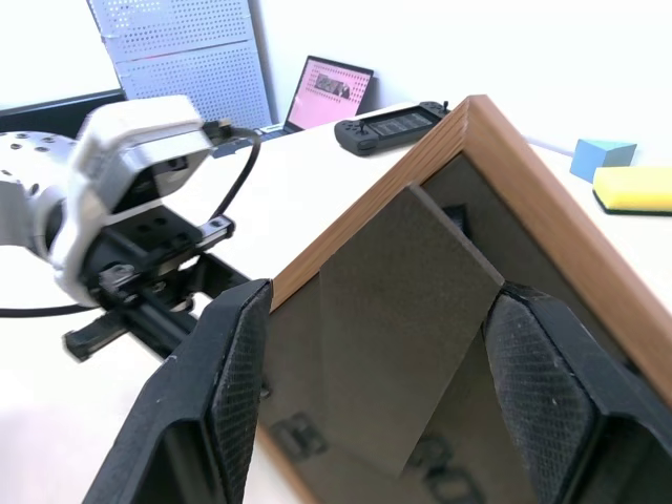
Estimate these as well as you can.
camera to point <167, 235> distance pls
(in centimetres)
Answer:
18.2 centimetres
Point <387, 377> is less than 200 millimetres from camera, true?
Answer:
yes
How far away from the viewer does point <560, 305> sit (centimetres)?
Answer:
8.2 centimetres
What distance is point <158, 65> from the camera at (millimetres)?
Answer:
1137 millimetres
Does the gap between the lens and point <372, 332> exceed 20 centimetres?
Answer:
no
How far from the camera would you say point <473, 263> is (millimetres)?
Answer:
94 millimetres
